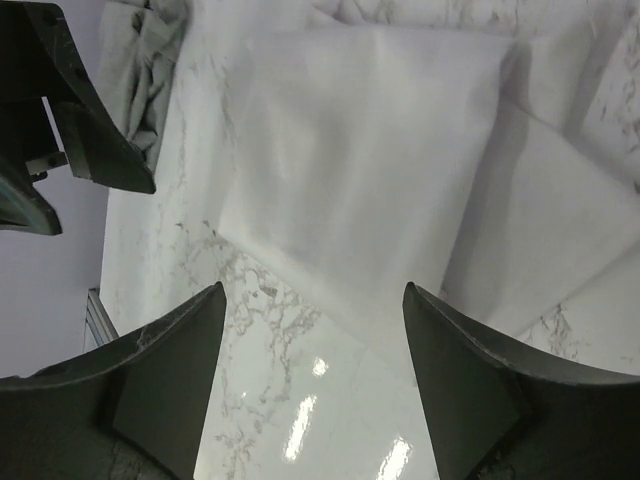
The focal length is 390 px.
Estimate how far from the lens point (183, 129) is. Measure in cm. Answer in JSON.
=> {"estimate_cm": 45.8}
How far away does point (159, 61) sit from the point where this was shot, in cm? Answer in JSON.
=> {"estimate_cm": 46.3}
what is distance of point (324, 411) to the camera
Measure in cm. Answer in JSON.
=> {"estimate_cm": 30.2}
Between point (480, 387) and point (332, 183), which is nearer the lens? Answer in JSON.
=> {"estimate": "point (480, 387)"}
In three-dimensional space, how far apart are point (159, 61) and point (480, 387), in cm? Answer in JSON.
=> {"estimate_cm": 50.6}
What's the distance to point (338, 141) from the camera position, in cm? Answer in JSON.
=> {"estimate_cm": 22.6}
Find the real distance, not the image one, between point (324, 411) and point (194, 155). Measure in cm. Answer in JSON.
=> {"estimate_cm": 30.3}
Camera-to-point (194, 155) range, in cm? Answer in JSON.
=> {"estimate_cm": 44.0}
